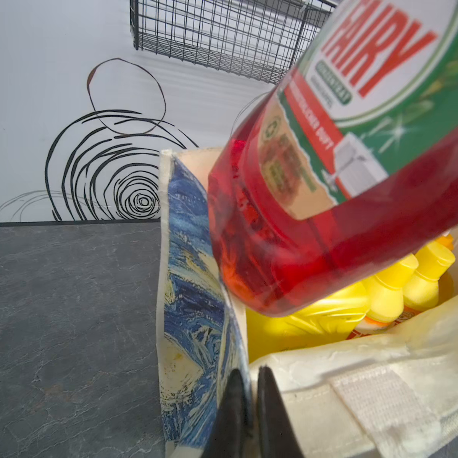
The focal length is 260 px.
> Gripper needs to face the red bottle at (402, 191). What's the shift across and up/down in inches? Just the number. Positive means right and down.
(1.4, -2.7)
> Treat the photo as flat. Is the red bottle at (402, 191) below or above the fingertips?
above
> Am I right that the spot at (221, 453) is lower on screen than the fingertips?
yes
